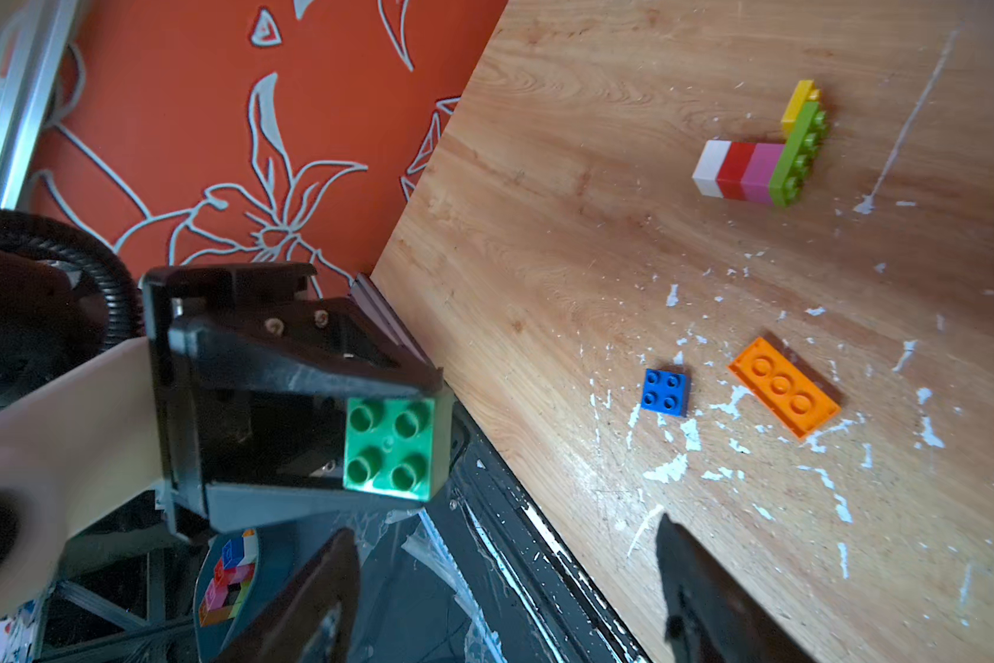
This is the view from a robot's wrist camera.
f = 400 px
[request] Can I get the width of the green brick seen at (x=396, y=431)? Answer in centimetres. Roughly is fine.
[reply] About 3 cm.
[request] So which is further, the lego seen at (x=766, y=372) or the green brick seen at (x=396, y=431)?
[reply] The lego is the more distant one.
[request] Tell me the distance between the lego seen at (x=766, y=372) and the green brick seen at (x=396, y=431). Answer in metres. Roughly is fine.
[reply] It's about 0.28 m.
